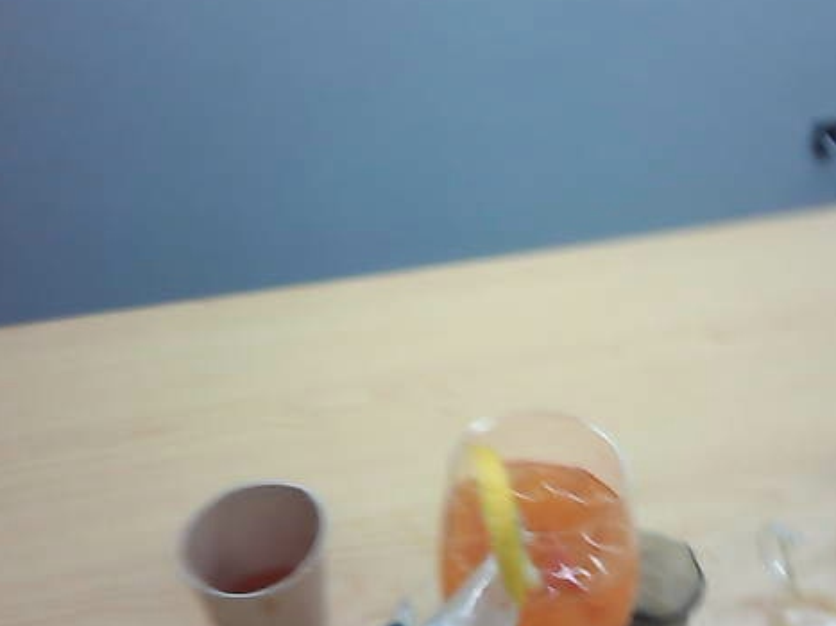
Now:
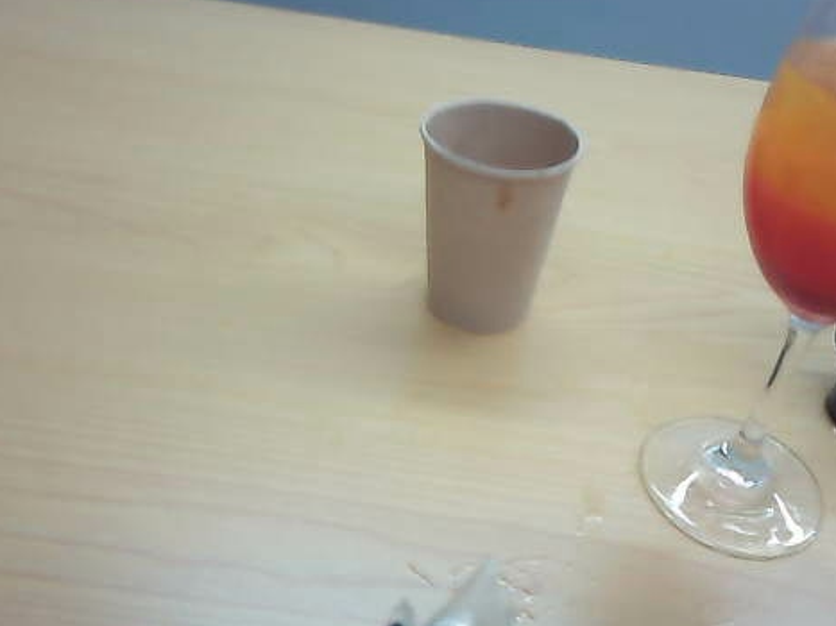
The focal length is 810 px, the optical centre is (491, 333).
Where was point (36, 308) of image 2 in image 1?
out of view
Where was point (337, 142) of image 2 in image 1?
[112, 494]
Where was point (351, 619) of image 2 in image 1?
out of view
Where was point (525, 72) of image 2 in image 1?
[278, 333]
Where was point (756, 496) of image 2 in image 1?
out of view
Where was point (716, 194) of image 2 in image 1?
[471, 426]
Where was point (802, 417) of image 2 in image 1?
out of view
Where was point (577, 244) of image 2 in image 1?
[360, 538]
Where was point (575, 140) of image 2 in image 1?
[322, 510]
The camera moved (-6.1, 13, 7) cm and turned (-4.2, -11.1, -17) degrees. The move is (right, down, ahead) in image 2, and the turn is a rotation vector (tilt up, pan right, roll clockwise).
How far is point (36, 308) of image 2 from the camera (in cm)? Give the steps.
Same point in image 1: out of view, so can't triangulate
Estimated depth ≈ 36.5 cm
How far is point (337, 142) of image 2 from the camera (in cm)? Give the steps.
Same point in image 1: (112, 494)
Lens distortion: small
Corrected for the turn = (112, 494) rotated by (4.2, 11.1, 17) degrees = (270, 338)
Shift in y = 338 − 142 = 196 px
Pixels from centre = 338 − 333 = 5 px
Depth = (focal length × move down − pixels from centre × move ahead) ÷ shift = (810 × 13 − 5 × 7) ÷ 196 = (10530 − 35) ÷ 196 = 10495 ÷ 196 = 53.5 cm
